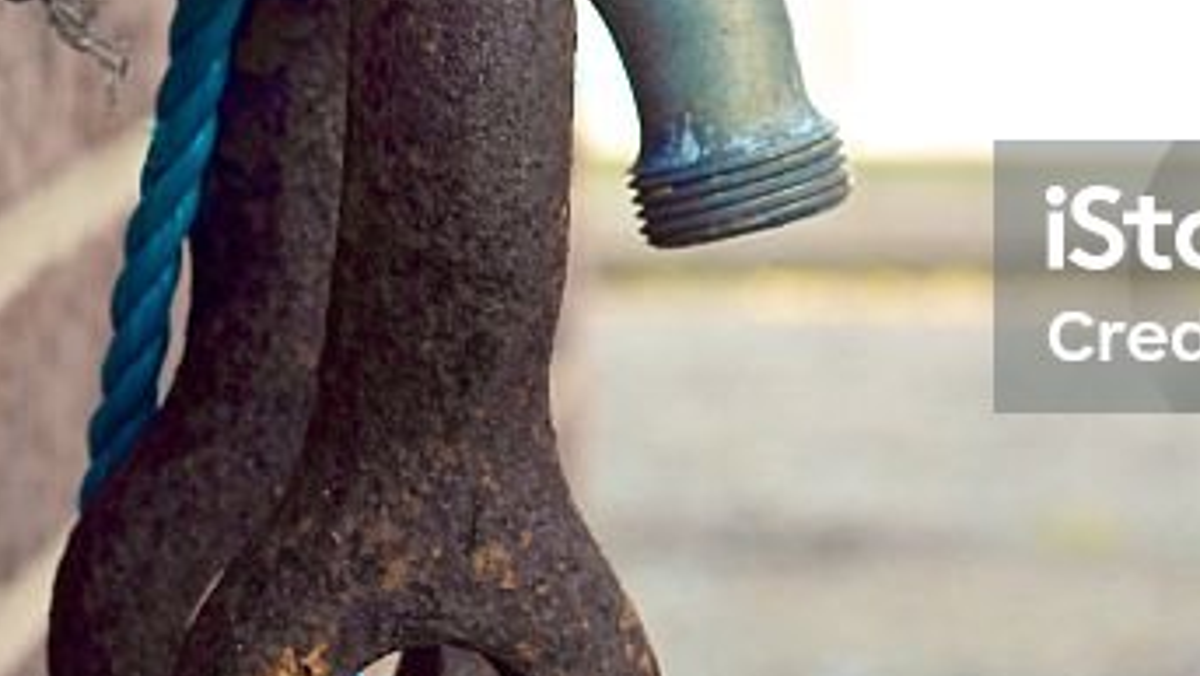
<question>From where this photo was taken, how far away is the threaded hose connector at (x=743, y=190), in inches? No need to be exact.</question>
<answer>34 inches</answer>
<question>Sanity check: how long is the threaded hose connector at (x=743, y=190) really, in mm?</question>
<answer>27 millimetres</answer>
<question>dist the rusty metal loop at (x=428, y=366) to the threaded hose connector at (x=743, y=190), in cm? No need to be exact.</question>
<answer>9 centimetres</answer>
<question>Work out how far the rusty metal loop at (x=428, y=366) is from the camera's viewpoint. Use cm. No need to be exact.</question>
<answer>79 centimetres</answer>
